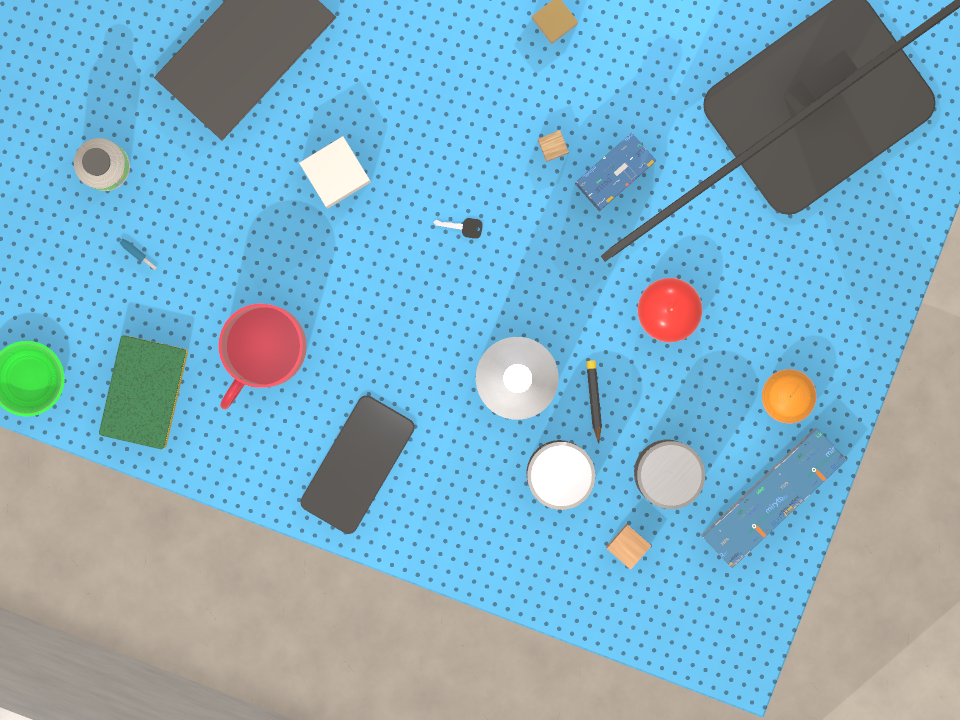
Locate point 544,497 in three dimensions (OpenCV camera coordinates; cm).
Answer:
(7.0, 14.9, 478.8)

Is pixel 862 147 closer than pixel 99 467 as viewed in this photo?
Yes

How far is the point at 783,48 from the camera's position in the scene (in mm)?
4888

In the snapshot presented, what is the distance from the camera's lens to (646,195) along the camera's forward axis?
4.898 meters

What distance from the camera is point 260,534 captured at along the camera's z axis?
581.0 cm

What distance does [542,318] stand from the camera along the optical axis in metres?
4.898

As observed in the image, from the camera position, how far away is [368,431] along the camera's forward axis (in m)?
4.890

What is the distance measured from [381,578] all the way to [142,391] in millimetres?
1014

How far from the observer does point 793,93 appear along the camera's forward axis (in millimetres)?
4776

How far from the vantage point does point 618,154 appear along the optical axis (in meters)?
4.838

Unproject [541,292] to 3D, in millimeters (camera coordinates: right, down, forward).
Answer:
(68, -75, 4898)

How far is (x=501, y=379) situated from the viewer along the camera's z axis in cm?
461.4

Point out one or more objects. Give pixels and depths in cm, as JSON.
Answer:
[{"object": "block", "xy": [335, 172], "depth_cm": 484.1}, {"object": "bowl", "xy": [29, 378], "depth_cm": 489.4}]

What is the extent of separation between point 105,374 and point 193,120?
11.76 inches

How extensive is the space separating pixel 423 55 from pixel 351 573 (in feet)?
3.636

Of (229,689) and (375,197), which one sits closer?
(375,197)

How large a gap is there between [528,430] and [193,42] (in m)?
0.568
